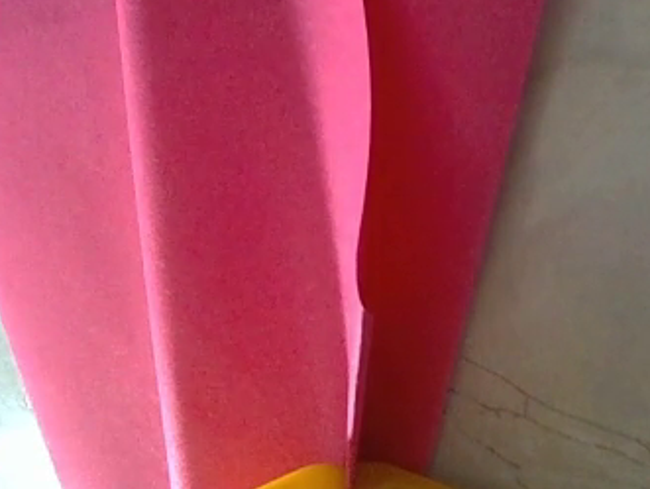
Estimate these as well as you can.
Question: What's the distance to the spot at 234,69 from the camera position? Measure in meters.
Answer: 0.090

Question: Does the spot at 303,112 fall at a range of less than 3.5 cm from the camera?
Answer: no

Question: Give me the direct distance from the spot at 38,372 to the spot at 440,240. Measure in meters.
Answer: 0.091

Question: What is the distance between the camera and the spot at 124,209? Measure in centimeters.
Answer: 11.5

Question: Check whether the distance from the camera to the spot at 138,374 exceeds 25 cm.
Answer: no

